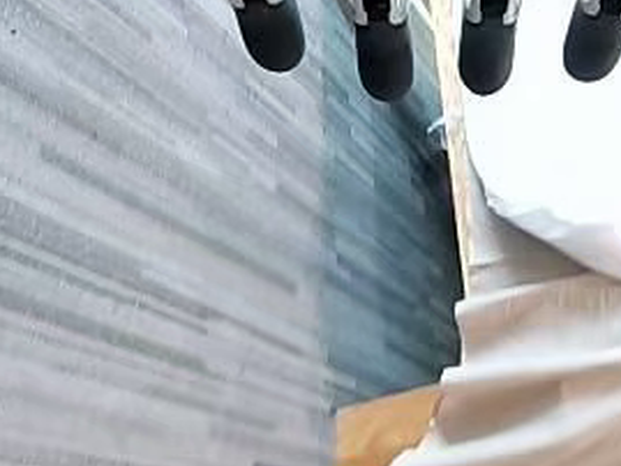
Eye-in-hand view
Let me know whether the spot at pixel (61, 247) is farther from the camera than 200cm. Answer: no
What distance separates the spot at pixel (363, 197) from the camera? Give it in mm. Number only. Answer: 1441
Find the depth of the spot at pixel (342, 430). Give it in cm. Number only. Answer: 112.4
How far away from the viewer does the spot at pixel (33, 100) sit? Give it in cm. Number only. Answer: 88.6
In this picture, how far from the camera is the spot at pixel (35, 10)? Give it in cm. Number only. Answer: 92.4
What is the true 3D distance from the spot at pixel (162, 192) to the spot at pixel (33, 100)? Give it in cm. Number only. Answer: 18.2
